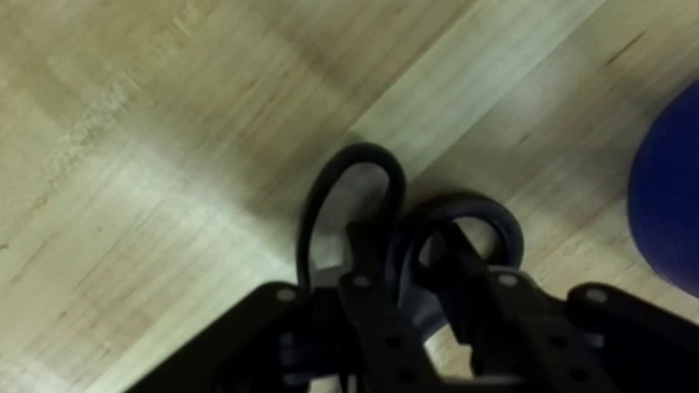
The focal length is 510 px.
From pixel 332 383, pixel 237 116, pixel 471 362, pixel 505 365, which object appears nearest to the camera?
pixel 505 365

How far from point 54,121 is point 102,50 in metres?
0.028

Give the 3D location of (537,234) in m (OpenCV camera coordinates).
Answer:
(0.062, 0.012, 0.175)

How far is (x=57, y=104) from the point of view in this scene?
0.154 m

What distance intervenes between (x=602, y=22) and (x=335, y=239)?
103 millimetres

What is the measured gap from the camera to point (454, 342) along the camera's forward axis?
0.619 feet

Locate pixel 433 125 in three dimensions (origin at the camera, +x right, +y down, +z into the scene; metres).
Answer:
(0.026, -0.022, 0.163)

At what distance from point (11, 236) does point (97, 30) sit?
7.5cm

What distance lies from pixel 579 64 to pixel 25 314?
0.200m

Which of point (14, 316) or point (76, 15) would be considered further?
point (14, 316)

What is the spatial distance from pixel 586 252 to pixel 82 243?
0.553 feet

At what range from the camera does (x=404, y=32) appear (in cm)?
15.4

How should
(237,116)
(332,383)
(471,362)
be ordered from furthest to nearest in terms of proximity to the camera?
(332,383) → (237,116) → (471,362)

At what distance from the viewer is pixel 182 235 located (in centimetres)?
16.8

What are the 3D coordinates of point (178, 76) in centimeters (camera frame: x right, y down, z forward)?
(-5.2, -3.7, 15.4)

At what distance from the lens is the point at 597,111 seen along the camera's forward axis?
0.165 metres

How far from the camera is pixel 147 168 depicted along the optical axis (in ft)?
0.529

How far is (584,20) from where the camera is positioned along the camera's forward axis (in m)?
0.157

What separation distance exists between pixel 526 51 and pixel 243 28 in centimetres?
8.5

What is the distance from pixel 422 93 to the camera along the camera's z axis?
16.0 cm

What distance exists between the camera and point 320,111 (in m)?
0.159

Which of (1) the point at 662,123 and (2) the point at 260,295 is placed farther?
(1) the point at 662,123

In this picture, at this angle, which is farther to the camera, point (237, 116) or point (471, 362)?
point (237, 116)
